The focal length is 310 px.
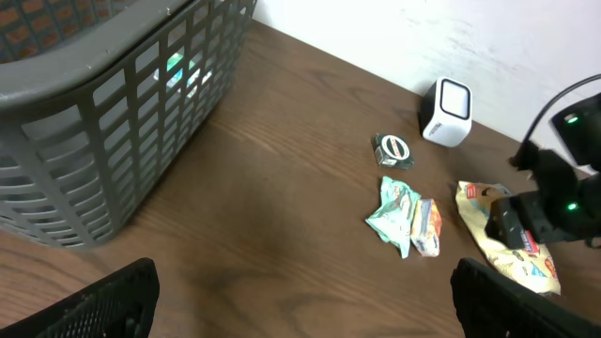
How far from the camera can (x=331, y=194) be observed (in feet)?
1.570

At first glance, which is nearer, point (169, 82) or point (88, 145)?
point (88, 145)

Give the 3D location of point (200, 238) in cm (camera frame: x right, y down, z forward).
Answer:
(-12.7, 8.6, 37.7)

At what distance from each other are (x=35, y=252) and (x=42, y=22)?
0.298 metres

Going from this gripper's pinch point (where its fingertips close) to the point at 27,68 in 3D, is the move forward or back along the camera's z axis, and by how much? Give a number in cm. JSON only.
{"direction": "forward", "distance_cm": 3.8}

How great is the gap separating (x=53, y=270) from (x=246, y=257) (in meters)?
0.199

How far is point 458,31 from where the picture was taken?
2.011 ft

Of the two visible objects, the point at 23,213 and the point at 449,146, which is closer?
the point at 23,213

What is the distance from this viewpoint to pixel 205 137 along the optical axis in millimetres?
465

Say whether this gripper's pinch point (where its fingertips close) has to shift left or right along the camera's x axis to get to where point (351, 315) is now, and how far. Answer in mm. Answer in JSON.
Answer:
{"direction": "right", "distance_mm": 62}

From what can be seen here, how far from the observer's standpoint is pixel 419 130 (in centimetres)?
64.9

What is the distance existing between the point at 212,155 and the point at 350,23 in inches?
16.72

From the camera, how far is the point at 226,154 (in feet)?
1.508

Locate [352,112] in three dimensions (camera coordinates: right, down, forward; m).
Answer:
(0.099, -0.115, 0.612)

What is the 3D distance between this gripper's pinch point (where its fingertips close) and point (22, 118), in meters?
0.147

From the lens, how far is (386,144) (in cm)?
55.0

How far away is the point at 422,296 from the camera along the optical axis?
429mm

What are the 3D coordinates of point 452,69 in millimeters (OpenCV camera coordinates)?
(330, -221, 672)

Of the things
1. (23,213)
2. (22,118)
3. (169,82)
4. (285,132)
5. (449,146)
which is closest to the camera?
(22,118)

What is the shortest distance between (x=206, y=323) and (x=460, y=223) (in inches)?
17.26

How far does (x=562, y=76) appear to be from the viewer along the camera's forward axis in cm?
63.0

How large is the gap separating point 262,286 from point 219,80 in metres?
0.271

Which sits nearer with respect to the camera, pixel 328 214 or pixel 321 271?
pixel 321 271

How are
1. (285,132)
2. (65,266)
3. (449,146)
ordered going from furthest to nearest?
(449,146), (285,132), (65,266)

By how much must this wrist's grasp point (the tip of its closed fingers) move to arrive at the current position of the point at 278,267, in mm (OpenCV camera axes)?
(-30, 90, 292)

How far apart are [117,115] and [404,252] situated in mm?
397

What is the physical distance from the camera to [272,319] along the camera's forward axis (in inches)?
13.80
